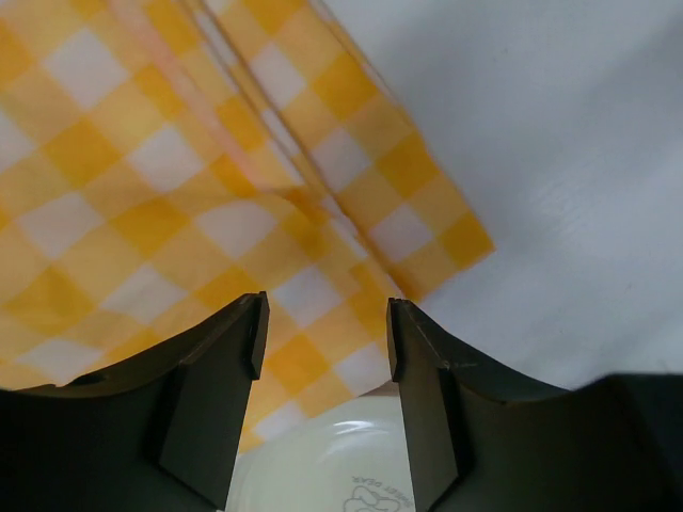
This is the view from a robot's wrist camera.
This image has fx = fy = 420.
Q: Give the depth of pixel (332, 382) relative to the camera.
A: Pixel (332, 382) sits about 0.215 m away.
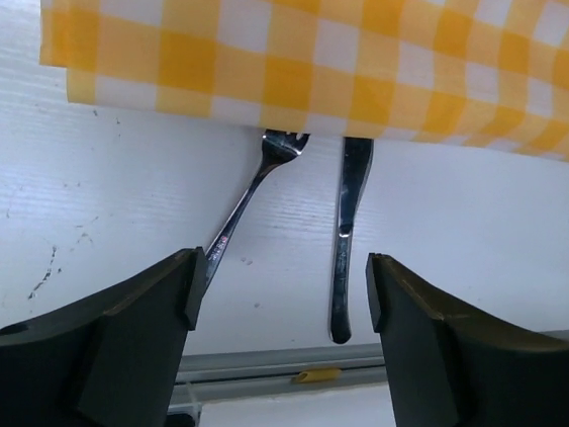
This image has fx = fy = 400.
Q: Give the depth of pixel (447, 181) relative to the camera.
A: Pixel (447, 181) sits about 0.299 m away.
